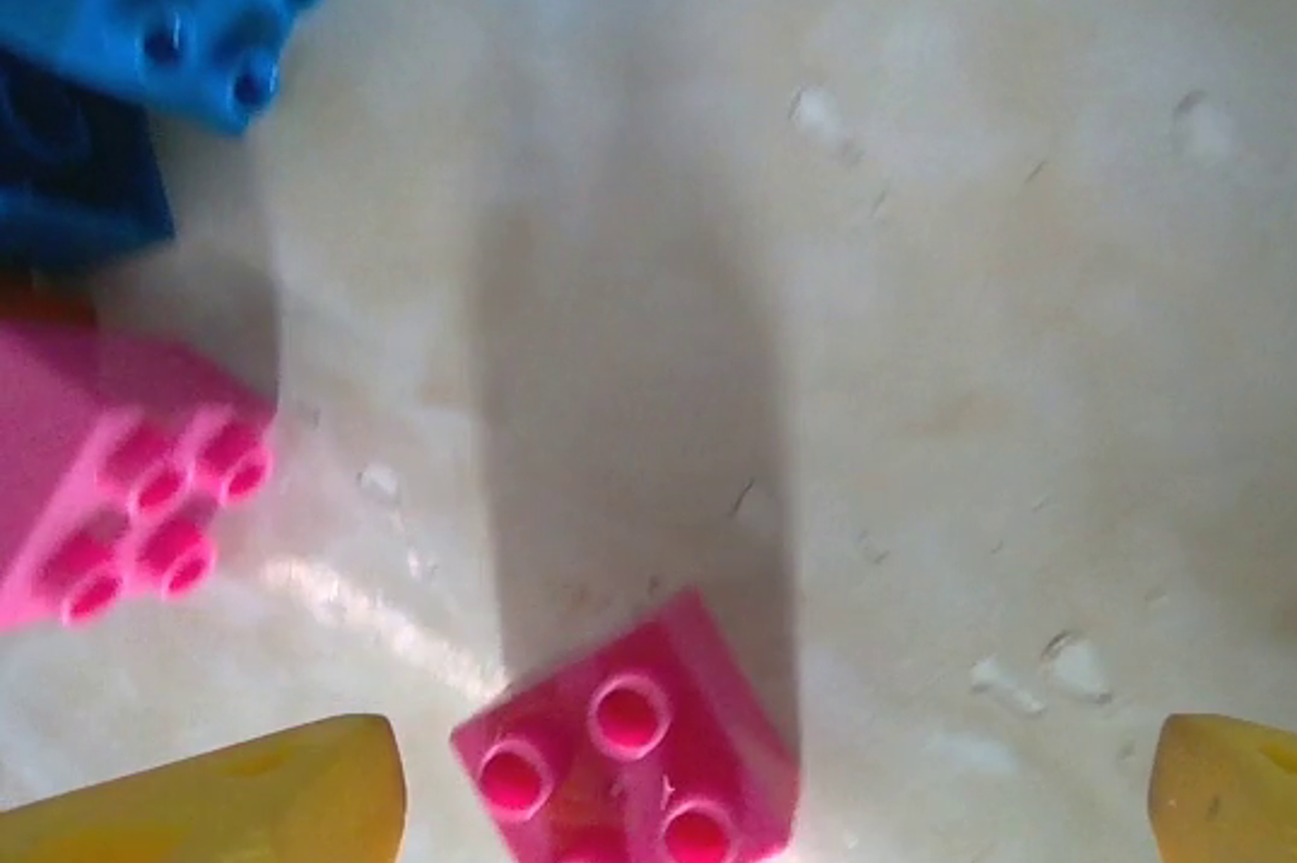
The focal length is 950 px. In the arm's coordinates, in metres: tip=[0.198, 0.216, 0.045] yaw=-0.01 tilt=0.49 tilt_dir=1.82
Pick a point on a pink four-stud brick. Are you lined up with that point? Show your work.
Pink four-stud brick: at (635, 779)
Spot straight below the gripper: (812, 670)
Gap right in the picture ≈ -0.020 m
Gap up in the picture ≈ -0.009 m
Picture right, in the arm's axes = (cos(yaw), sin(yaw)) = (cos(-0.01), sin(-0.01)) = (1.000, -0.010)
Picture up, in the arm's axes = (-sin(yaw), cos(yaw)) = (0.010, 1.000)
Move = gap right * picture right + gap up * picture up = -0.020 * (1.000, -0.010) + (-0.009) * (0.010, 1.000) = (-0.020, -0.009) m
Goal = tip + move = (0.198, 0.216) + (-0.020, -0.009) = (0.178, 0.207) m
Length of the move = sqrt((-0.020)^2 + (-0.009)^2) = 0.022 m
Lined up (within 0.02 m)? 0.022 >= 0.02, so no
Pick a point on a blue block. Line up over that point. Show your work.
Blue block: at (83, 196)
Spot straight below the gripper: (812, 670)
Gap right in the picture ≈ -0.096 m
Gap up in the picture ≈ 0.065 m
Picture right, in the arm's axes = (cos(yaw), sin(yaw)) = (cos(-0.01), sin(-0.01)) = (1.000, -0.010)
Picture up, in the arm's axes = (-sin(yaw), cos(yaw)) = (0.010, 1.000)
Move = gap right * picture right + gap up * picture up = -0.096 * (1.000, -0.010) + 0.065 * (0.010, 1.000) = (-0.095, 0.066) m
Goal = tip + move = (0.198, 0.216) + (-0.095, 0.066) = (0.103, 0.282) m
Length of the move = sqrt((-0.095)^2 + 0.066^2) = 0.116 m
Lined up to begin with (within 0.02 m)? 0.116 >= 0.02, so no
